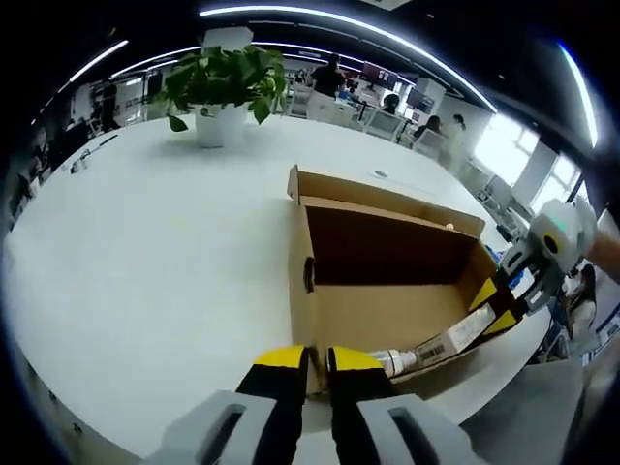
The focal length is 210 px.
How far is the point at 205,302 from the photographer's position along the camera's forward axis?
188 millimetres

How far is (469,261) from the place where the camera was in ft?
0.90

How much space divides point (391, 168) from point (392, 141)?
89.14 inches

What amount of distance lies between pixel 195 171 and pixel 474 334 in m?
0.53

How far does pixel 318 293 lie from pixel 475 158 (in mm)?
5281

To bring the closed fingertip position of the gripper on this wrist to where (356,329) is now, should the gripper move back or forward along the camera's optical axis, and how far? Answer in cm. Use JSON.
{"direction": "forward", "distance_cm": 7.9}

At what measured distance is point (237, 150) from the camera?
0.45 meters

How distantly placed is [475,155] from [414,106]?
2.19 metres

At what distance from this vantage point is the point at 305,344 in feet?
0.41

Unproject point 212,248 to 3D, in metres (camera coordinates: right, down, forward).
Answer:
(-0.137, -0.006, 0.236)

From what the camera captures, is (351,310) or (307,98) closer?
(351,310)

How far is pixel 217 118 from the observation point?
0.37 m

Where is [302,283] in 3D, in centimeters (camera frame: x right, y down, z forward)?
(-1.2, 2.2, 14.5)

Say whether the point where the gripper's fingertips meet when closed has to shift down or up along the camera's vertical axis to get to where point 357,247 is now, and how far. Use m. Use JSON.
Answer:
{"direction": "up", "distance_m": 0.056}

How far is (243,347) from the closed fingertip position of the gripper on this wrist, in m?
0.09

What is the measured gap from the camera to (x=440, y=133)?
2.29 metres

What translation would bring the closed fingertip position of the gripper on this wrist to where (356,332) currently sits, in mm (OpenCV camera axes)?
(41, 33, 76)

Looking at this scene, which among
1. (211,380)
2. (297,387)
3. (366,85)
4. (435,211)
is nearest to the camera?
(297,387)

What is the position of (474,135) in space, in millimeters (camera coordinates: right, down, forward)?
(3712, -2829, 3218)

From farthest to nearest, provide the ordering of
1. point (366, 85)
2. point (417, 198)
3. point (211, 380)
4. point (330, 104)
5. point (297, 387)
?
point (366, 85)
point (330, 104)
point (417, 198)
point (211, 380)
point (297, 387)

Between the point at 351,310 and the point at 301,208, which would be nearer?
the point at 301,208

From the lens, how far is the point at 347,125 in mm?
2624

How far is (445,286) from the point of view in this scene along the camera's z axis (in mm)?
293

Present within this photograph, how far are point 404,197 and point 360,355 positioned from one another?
13.92 inches

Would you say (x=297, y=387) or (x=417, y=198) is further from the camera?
(x=417, y=198)

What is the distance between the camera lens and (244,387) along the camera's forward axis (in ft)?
0.21

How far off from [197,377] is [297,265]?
5.63 inches
